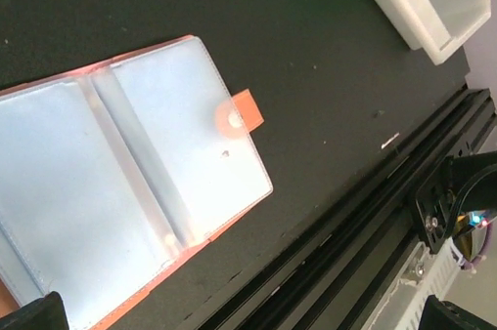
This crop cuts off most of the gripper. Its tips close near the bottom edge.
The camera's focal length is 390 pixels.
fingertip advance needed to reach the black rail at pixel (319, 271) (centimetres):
15
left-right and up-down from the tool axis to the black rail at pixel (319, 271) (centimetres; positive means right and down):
5, 10
